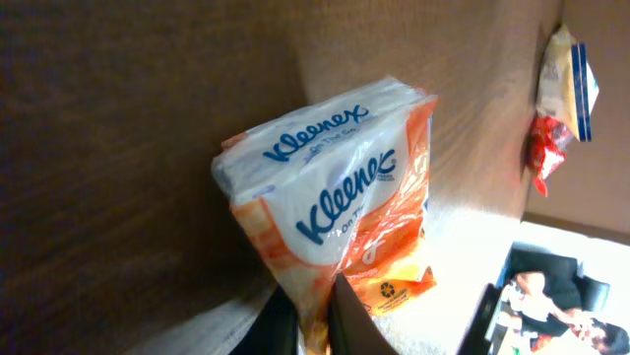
Point to a small crinkled packet. -> [561, 99]
i need the depth for the brown wooden table at [129, 148]
Use centimeters. Round it. -> about 6 centimeters
I want to know how far the Kleenex tissue pack at [339, 197] is from the camera. Use centimeters. Round it. -> about 8 centimeters
